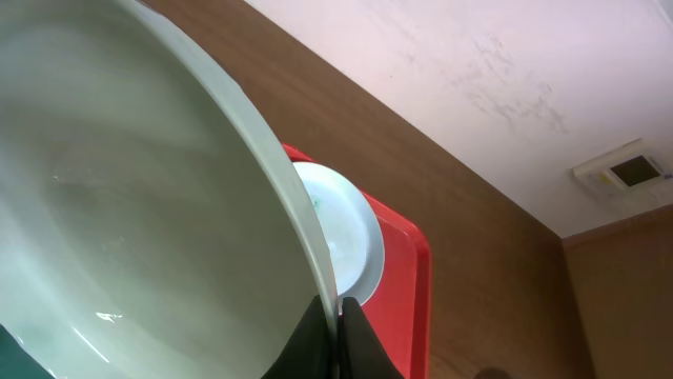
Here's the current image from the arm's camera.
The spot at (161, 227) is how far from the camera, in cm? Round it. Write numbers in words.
Twelve centimetres.
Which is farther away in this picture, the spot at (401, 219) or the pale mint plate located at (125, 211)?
The spot at (401, 219).
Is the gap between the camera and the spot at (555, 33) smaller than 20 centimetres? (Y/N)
N.
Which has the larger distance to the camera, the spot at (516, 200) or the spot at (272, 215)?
The spot at (516, 200).
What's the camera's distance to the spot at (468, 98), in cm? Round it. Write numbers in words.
Sixty-one centimetres.
